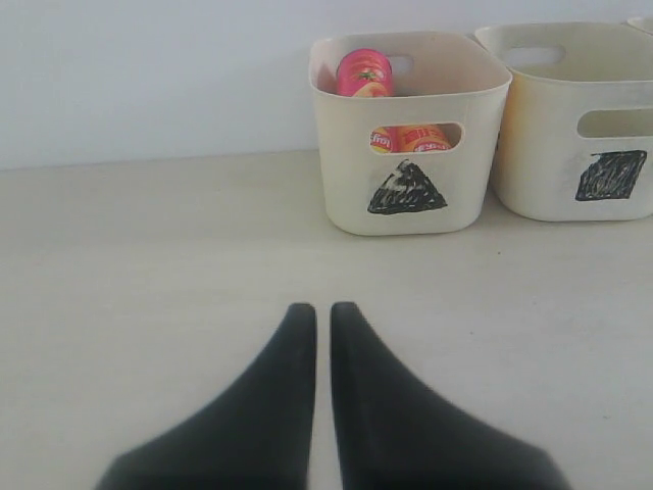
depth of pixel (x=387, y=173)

About 45.1 cm from the camera.

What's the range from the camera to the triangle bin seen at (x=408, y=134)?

I'd estimate 48.4 cm.

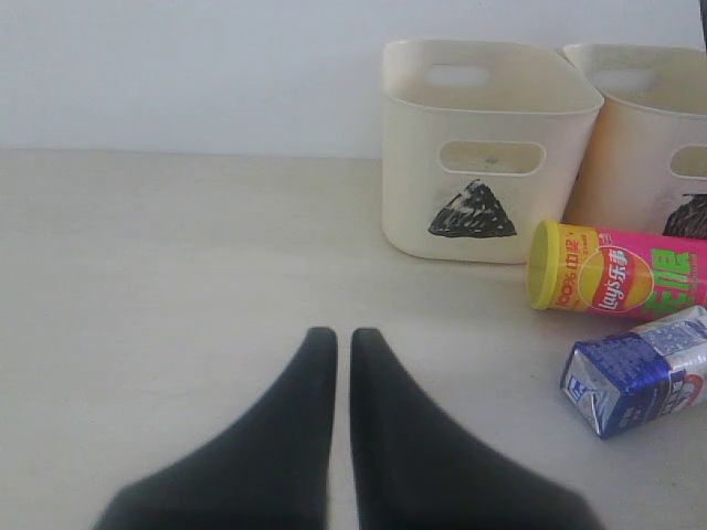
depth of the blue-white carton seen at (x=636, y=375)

About 30.9 cm from the camera.

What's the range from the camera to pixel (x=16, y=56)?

I'd estimate 62.6 cm.

